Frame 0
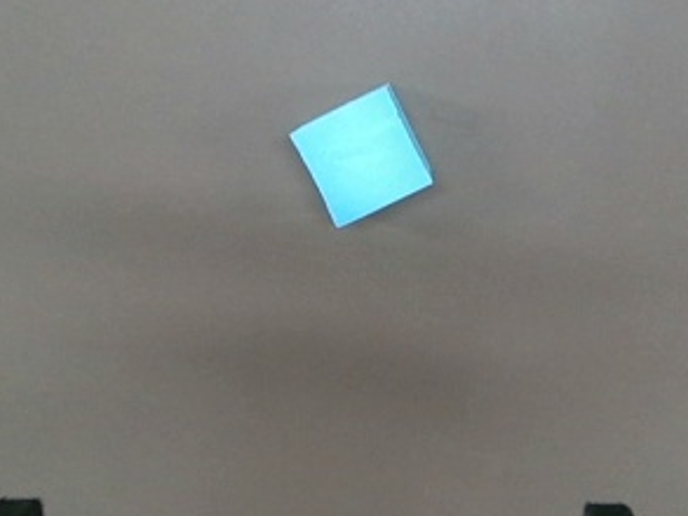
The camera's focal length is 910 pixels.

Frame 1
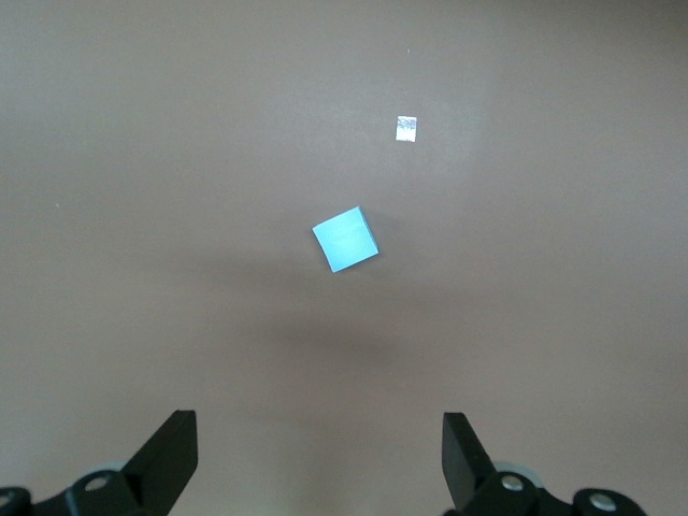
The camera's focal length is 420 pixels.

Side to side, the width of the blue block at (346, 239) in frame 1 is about 64 millimeters.
